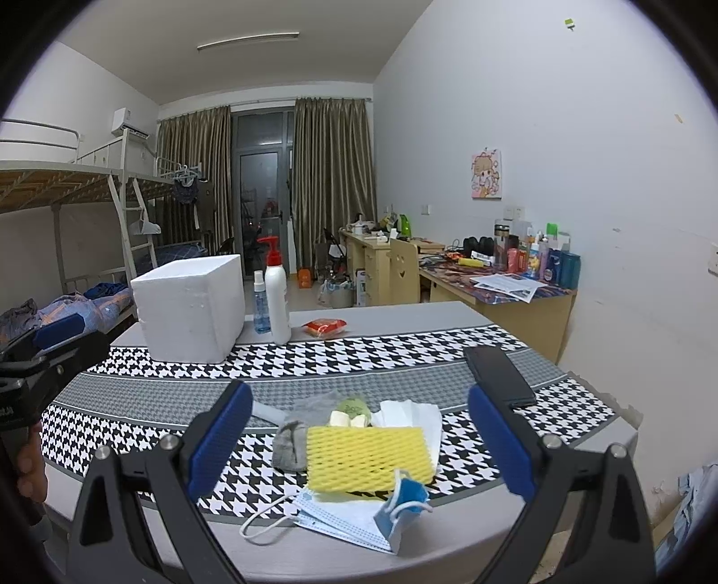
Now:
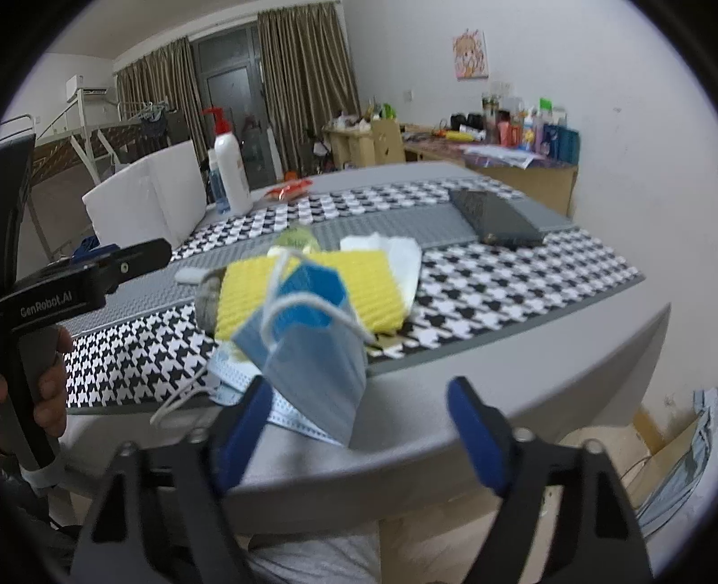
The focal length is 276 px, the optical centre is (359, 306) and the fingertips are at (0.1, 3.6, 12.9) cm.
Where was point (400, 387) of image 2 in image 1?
[428, 521]
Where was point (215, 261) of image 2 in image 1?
[266, 394]
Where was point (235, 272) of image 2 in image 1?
[316, 437]
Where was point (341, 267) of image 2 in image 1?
[394, 443]
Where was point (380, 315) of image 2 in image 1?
[419, 477]
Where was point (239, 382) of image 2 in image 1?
[321, 515]
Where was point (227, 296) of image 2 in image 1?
[315, 459]
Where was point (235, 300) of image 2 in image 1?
[323, 463]
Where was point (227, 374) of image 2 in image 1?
[312, 510]
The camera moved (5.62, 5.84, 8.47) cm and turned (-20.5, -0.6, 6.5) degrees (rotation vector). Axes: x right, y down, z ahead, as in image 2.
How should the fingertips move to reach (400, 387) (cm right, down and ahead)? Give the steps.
Same point in image 1: (428, 521)
Lens distortion: too large to triangulate
Depth ≈ 15.0 cm
Right of the camera ≈ 2.4 cm
Down from the camera ≈ 4.6 cm
Offset = (right, down, depth) - fingertips = (2.4, 4.6, 15.0) - (0.1, 3.6, 12.9) = (2.3, 1.0, 2.1) cm
Between the fingers? no
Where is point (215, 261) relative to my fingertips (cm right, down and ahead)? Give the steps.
Same point in image 1: (266, 394)
Lens distortion: too large to triangulate
Depth ≈ 30.3 cm
Right of the camera ≈ -17.7 cm
Down from the camera ≈ -5.5 cm
Offset = (right, down, depth) - fingertips = (-17.7, -5.5, 30.3) - (0.1, 3.6, 12.9) = (-17.8, -9.1, 17.4) cm
Between the fingers? no
